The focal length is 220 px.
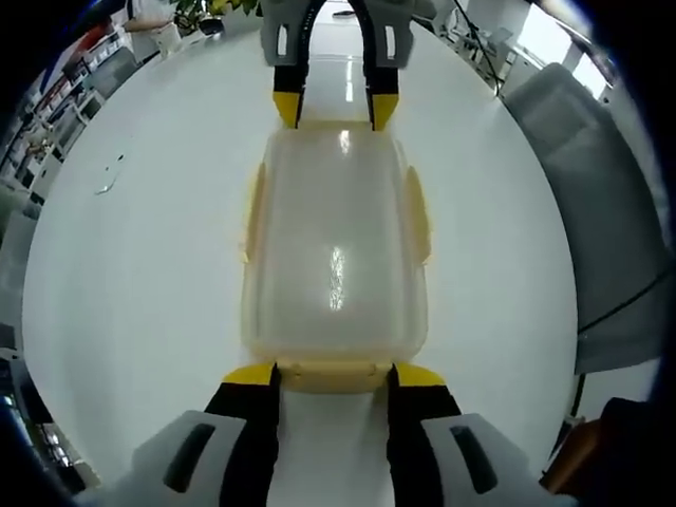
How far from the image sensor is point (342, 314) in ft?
0.40

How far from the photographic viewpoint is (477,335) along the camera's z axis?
13.0cm

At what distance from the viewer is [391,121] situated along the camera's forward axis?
0.19 meters

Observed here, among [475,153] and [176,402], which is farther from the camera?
[475,153]

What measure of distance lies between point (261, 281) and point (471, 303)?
0.14 meters

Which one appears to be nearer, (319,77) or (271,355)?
(271,355)

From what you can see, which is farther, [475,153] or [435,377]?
[475,153]

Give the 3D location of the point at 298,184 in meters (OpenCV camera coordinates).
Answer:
(-0.025, -0.054, 0.148)

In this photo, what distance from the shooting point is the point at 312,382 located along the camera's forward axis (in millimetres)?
111

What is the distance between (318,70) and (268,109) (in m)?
0.11

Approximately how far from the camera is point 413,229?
5.53 inches

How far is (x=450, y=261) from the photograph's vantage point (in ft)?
0.48

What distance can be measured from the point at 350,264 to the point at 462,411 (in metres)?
0.14

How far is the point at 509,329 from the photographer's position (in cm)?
13.0

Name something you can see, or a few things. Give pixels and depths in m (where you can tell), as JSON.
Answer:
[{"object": "pale yellow end latch", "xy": [332, 374], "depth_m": 0.108}, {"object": "pale yellow side latch", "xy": [256, 212], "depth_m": 0.140}, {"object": "white round table", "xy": [137, 276]}]

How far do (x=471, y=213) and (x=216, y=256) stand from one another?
0.20 metres

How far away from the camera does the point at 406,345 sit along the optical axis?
0.12m

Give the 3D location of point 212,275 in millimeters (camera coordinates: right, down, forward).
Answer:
(-86, 9, 141)
